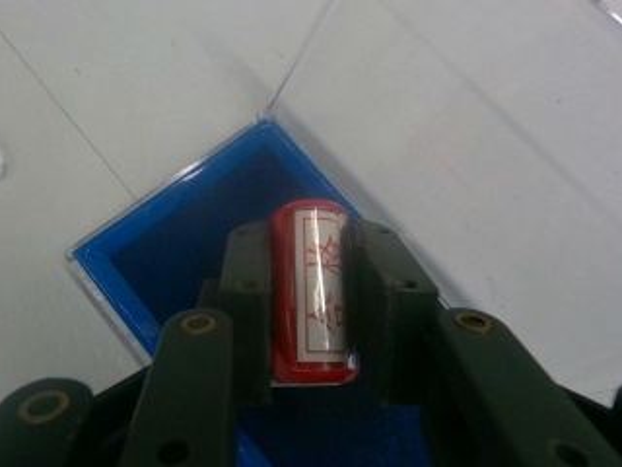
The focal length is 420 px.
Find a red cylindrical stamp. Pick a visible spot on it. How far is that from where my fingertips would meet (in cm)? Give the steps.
Where the fingertips would meet: pixel (304, 257), depth ≈ 11.2 cm
Red cylindrical stamp: pixel (313, 360), depth ≈ 8.4 cm
Ahead = object depth − fingertip depth = 8.4 − 11.2 = -2.8 cm
Right of the fingertips ≈ 0.0 cm
Down from the fingertips ≈ 1.9 cm
Total distance = √(ahead² + right² + down²) = √((-2.8)² + 0.0² + 1.9²) = 3.4 cm
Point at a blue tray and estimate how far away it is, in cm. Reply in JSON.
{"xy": [146, 259], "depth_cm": 13.4}
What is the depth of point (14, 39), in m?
0.170
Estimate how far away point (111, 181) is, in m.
0.157
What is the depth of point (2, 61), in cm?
16.6
